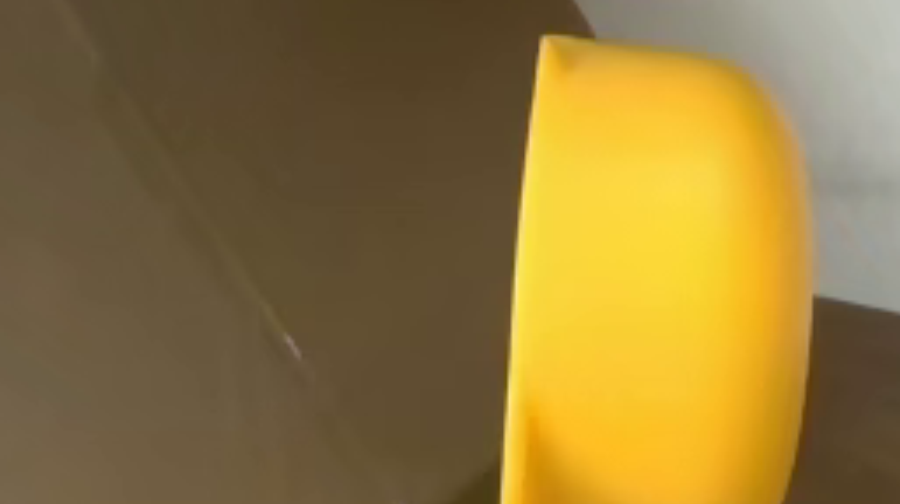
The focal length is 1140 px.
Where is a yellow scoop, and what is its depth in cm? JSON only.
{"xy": [660, 334], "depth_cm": 9.5}
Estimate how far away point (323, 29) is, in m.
1.021
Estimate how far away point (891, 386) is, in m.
0.839
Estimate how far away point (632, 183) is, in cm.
9.8
